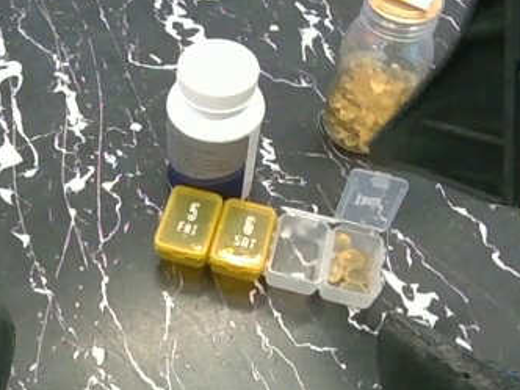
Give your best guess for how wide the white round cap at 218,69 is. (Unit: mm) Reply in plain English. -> roughly 38 mm
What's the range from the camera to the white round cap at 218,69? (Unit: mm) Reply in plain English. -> 291 mm or so.
